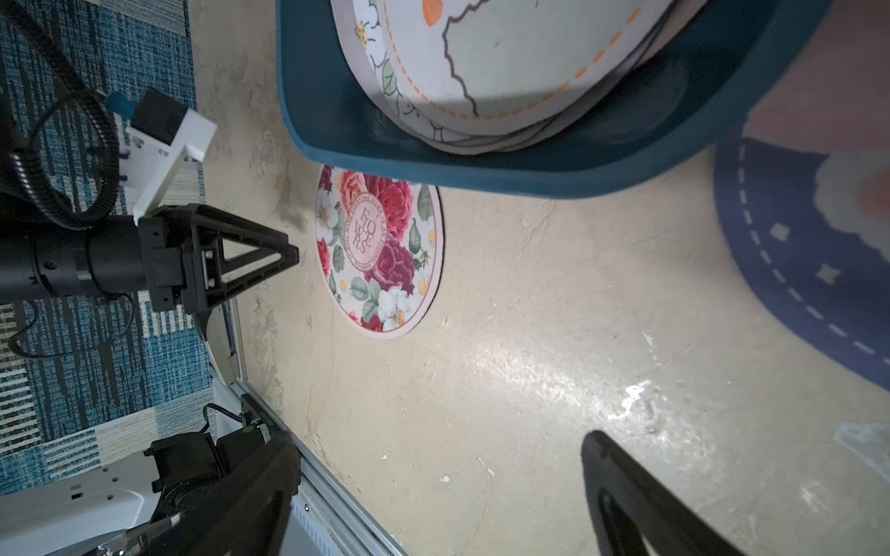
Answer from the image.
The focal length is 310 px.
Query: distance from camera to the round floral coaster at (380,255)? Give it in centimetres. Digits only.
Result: 28.2
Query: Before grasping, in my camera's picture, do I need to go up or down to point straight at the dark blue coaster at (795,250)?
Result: up
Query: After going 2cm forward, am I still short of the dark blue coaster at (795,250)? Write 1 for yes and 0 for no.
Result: 1
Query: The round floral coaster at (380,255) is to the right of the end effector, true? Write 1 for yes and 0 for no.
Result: 0
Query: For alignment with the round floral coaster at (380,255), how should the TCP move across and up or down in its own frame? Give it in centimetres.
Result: left: 5.5, then down: 2.3
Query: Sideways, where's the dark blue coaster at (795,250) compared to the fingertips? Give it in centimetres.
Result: right: 13.5
